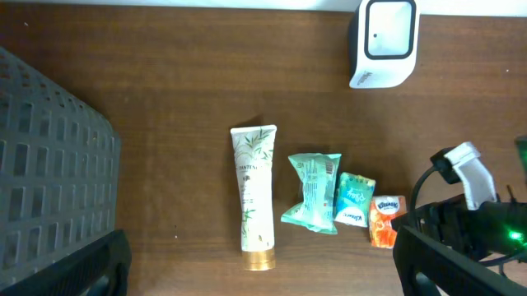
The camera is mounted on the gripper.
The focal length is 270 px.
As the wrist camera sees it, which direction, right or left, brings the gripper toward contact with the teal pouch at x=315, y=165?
right

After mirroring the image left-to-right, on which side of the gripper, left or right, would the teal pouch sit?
left

